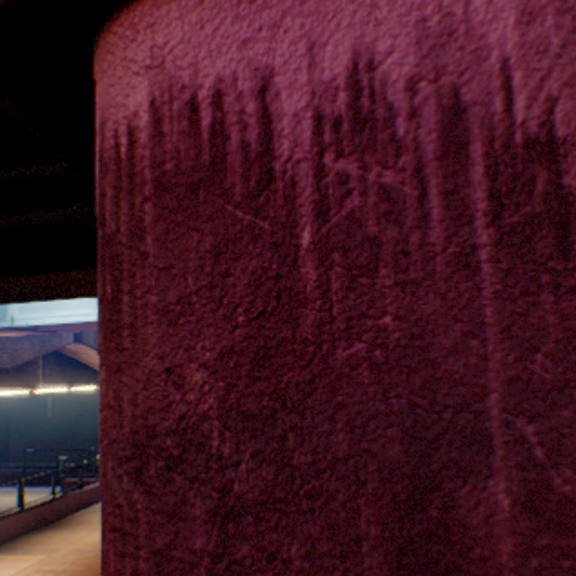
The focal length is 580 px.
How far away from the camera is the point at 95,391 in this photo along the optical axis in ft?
156

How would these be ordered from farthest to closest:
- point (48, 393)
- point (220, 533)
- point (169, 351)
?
point (48, 393) > point (169, 351) > point (220, 533)

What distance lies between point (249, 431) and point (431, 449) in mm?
552

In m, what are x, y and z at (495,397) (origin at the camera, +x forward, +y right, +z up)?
(1.66, 0.59, -0.32)

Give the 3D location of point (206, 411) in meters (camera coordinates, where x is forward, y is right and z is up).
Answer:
(1.84, -0.26, -0.40)

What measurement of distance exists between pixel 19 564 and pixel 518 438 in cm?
2310

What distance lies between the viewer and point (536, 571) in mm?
1576

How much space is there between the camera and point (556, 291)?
65.5 inches

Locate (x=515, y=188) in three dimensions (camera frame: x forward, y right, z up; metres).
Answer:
(1.73, 0.66, 0.29)

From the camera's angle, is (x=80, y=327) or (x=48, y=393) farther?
(x=48, y=393)

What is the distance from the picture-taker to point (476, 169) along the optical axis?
5.77 feet

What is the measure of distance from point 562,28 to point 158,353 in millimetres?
1587

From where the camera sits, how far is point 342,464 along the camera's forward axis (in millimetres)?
1726

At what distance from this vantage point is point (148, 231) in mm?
2001

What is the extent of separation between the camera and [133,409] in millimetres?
1950

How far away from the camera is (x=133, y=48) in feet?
6.96

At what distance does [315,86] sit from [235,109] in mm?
273

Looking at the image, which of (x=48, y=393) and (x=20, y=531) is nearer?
(x=20, y=531)

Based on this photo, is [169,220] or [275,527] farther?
[169,220]

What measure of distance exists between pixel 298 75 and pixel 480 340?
1018 millimetres

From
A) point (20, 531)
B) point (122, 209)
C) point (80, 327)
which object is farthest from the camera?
point (20, 531)

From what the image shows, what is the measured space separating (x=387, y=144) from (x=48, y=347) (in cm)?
1836

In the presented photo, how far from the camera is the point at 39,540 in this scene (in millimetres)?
23031
